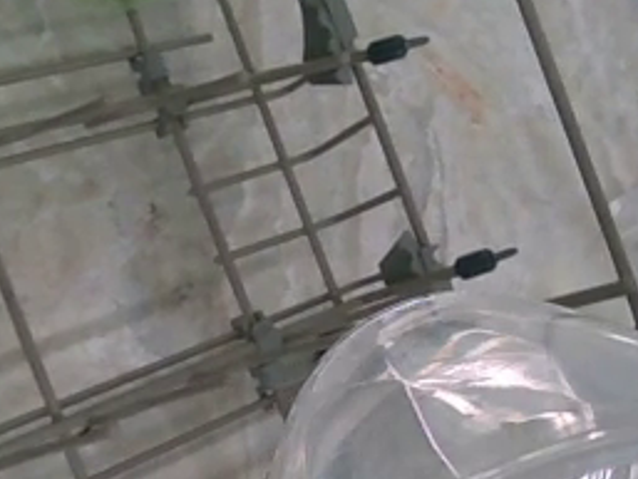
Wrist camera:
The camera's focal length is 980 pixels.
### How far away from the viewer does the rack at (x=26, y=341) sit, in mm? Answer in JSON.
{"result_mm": 353}

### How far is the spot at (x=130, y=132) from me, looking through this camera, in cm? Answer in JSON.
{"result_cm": 40.8}

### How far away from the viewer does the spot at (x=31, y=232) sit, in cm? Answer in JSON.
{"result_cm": 37.4}

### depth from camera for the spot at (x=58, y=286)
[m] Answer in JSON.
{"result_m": 0.375}

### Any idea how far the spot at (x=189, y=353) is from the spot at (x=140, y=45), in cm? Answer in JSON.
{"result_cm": 12.4}

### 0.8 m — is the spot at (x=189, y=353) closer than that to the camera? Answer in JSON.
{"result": true}

